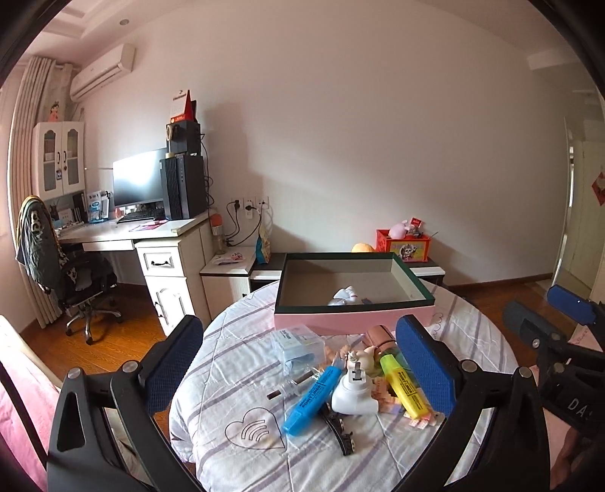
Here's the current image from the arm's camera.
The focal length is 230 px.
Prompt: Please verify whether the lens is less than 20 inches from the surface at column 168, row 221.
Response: No

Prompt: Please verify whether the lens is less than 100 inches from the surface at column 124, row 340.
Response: Yes

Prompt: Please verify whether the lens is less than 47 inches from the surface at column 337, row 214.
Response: No

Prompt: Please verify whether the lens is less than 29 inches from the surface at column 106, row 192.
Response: No

